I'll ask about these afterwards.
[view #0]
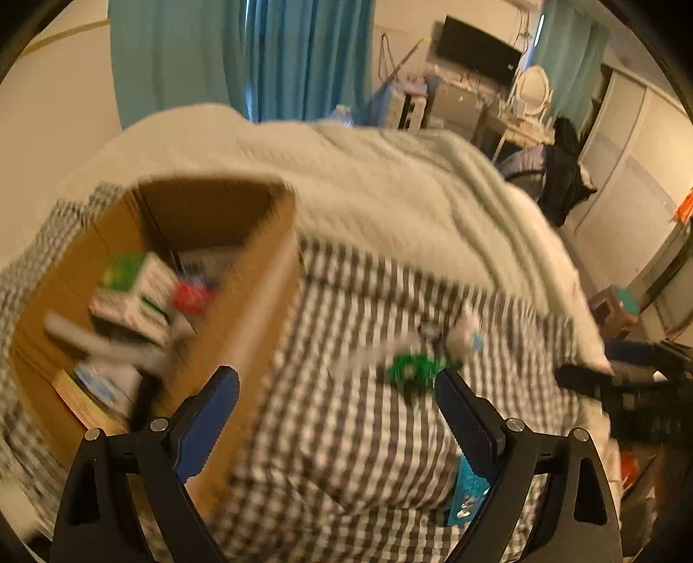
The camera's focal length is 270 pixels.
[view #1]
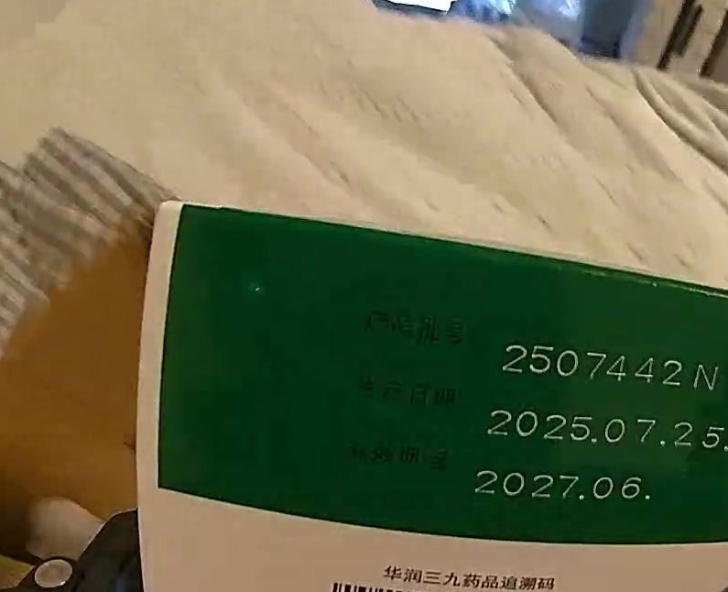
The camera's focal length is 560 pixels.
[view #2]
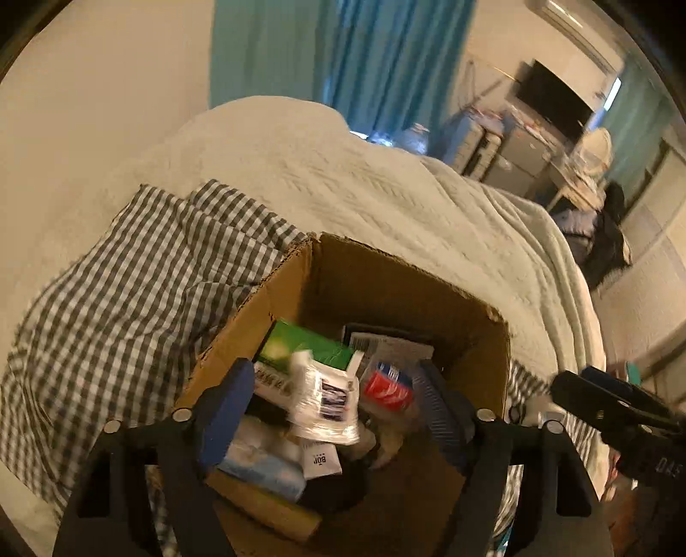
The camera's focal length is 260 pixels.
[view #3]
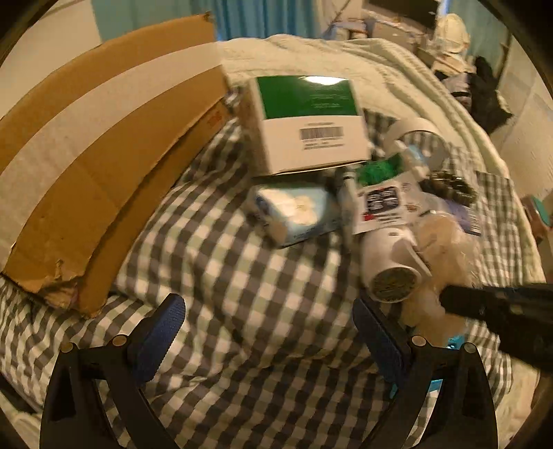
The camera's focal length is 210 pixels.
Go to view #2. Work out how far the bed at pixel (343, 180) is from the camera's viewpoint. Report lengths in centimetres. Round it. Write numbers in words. forty-nine centimetres
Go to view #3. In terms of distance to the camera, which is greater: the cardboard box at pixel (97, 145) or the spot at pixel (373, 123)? the spot at pixel (373, 123)
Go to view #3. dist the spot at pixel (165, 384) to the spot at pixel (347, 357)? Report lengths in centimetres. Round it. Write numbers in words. fourteen centimetres
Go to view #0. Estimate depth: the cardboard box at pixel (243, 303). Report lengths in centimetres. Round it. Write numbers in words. eighteen centimetres
